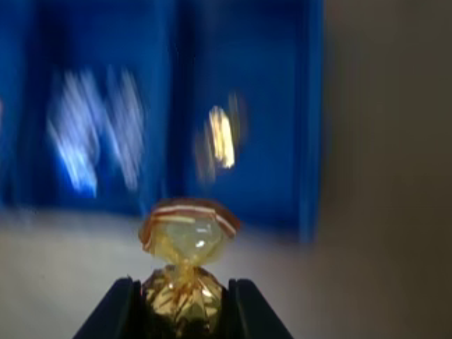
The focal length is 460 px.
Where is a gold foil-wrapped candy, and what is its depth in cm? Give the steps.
Location: (190, 226)
Endpoints: (142, 293), (222, 293)
Span in pixels = 222 - 142 = 80 px
Real span ~ 1.5 cm
Distance = focal length * real span / span in pixels = 460 * 1.5 / 80 = 8.6 cm
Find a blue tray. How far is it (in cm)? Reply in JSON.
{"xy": [212, 39], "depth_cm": 35.2}
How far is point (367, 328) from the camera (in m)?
0.311
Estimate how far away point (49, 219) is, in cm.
34.8
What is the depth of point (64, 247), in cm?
34.3
